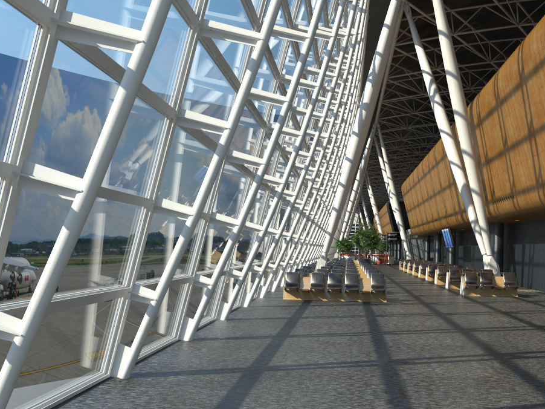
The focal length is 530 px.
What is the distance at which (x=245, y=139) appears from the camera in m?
10.7

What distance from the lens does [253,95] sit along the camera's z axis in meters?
9.36

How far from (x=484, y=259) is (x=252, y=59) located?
68.3 feet

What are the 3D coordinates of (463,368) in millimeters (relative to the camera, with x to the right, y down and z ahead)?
(2662, 2276, 7188)

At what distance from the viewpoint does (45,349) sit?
5017 mm

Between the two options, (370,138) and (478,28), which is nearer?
(478,28)

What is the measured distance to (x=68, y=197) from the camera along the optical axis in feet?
12.8

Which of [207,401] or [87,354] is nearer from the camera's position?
[207,401]

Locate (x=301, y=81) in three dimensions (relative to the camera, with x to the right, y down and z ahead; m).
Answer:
(0.64, -2.66, 11.94)

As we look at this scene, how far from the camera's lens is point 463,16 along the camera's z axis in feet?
121

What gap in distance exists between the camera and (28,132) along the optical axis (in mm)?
3957

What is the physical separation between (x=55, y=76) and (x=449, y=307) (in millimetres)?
13280

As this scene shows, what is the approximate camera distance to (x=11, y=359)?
380 centimetres

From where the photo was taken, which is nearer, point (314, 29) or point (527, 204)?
point (314, 29)

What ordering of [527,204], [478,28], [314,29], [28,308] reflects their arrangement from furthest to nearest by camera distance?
[478,28] > [527,204] > [314,29] > [28,308]

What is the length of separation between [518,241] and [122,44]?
2465cm

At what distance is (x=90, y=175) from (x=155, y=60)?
97.9 inches

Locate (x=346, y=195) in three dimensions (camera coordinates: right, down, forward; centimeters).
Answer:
(334, -41, 2409)

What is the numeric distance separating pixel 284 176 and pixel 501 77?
425 inches

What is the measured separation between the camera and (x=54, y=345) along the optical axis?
17.0 feet

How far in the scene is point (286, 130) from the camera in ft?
39.3

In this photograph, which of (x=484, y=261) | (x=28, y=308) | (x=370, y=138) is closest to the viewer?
(x=28, y=308)

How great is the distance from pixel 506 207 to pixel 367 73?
20.2 m
